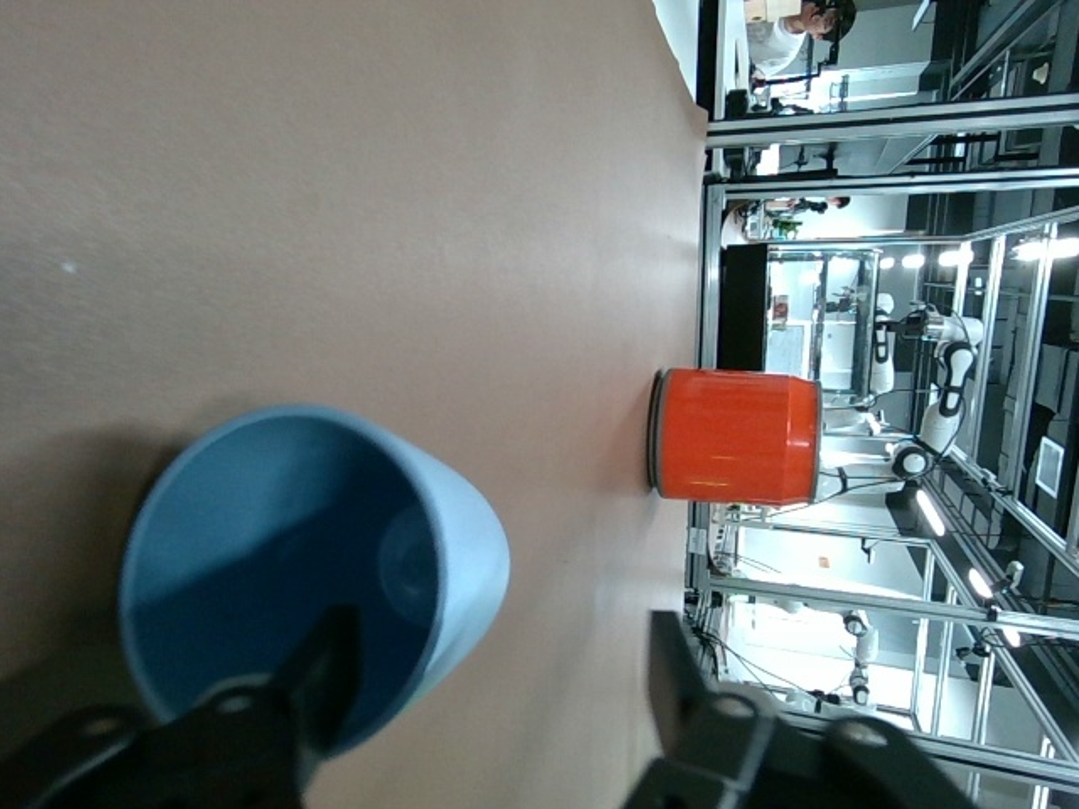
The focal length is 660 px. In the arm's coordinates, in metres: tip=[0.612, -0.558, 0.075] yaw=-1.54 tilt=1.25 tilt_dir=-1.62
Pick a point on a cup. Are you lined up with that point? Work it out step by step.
Cup: at (305, 567)
Going straight down, the gripper lands at: (455, 650)
Error right in the picture ≈ 0.012 m (measured parallel to the ground, though from here the point appears left of the landing spot)
Error up in the picture ≈ 0.011 m
Picture right, in the arm's axes = (cos(yaw), sin(yaw)) = (cos(-1.54), sin(-1.54)) = (0.031, -1.000)
Picture up, in the arm's axes = (-sin(yaw), cos(yaw)) = (1.000, 0.031)
Move = error right × picture right + error up × picture up = 0.012 × (0.031, -1.000) + 0.011 × (1.000, 0.031) = (0.011, -0.012) m
Target = tip + move = (0.612, -0.558) + (0.011, -0.012) = (0.623, -0.570) m
Length of the move = √(0.011² + (-0.012)²) = 0.016 m
Lined up (within 0.02 m)? 0.016 < 0.02, so yes
